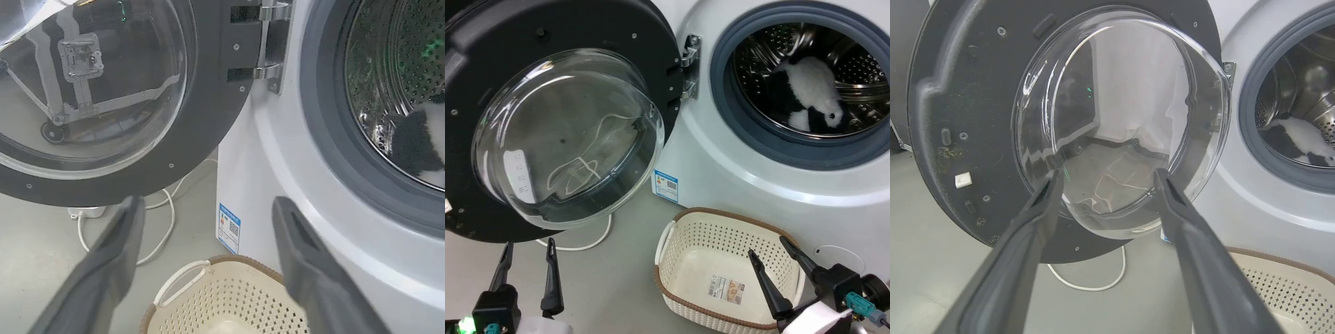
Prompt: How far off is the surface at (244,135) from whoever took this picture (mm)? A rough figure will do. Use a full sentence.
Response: The surface at (244,135) lies at roughly 540 mm from the camera.

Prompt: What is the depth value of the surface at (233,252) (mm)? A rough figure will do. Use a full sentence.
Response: The surface at (233,252) has a depth from the camera of 695 mm.

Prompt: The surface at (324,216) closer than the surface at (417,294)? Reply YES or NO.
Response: NO

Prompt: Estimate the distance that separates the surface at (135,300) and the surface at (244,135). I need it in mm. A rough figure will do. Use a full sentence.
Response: The actual distance between the surface at (135,300) and the surface at (244,135) is close to 393 mm.

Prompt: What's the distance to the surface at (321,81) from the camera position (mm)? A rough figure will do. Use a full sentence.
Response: Relative to the camera, the surface at (321,81) sits at a depth of 431 mm.

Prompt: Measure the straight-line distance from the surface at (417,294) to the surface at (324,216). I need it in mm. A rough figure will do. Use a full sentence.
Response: In the real scene, the surface at (417,294) and the surface at (324,216) are separated by 150 mm, point to point.

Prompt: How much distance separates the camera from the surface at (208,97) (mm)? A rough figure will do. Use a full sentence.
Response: In this image, the depth of the surface at (208,97) is roughly 439 mm.

